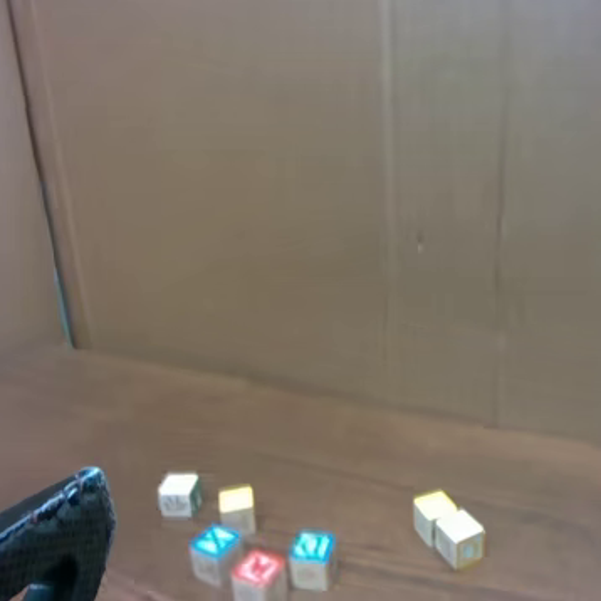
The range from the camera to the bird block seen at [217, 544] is 0.448 m.
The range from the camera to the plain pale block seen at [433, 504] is 0.489 m.
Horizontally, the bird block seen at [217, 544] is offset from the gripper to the left.
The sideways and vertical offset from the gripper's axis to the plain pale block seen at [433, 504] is 0.054 m right and 0.300 m down.
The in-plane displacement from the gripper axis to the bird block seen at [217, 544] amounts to 0.129 m left and 0.300 m down.
